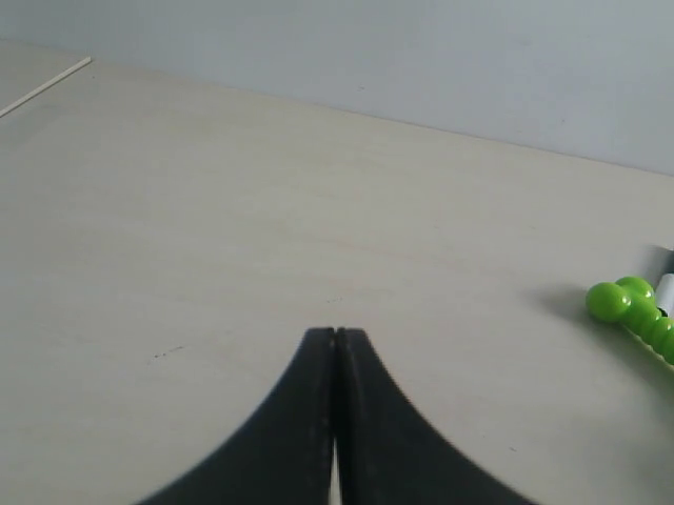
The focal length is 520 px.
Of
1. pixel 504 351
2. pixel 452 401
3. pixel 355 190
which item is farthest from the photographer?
pixel 355 190

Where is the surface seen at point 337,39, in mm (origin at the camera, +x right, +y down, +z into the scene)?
(3, -224, 614)

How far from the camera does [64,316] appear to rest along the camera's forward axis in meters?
0.33

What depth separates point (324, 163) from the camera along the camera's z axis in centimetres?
54.1

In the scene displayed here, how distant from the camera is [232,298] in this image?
36.4 centimetres

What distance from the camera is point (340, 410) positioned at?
0.10 m

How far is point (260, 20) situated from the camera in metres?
0.61

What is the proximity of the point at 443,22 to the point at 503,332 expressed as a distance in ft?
1.23

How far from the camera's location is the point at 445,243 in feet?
1.51

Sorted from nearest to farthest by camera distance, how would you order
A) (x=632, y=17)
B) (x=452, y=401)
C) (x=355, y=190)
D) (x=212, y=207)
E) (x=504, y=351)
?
(x=452, y=401)
(x=504, y=351)
(x=212, y=207)
(x=355, y=190)
(x=632, y=17)

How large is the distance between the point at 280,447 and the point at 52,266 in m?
0.34

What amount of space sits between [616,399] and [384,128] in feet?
1.29

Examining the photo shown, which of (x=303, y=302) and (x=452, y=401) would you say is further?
(x=303, y=302)

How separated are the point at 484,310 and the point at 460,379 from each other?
75 mm

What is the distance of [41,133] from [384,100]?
1.253ft

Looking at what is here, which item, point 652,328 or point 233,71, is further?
point 233,71

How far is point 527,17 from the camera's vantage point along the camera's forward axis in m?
0.58

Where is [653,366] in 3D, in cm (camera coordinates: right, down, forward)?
(22.9, 9.9, 37.6)

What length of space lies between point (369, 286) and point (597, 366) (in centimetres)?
16.9

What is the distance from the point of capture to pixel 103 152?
490 millimetres

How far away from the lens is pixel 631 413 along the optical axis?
0.34 m

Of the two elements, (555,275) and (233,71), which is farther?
(233,71)

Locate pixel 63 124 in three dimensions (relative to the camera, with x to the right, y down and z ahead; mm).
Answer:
(-268, -103, 518)
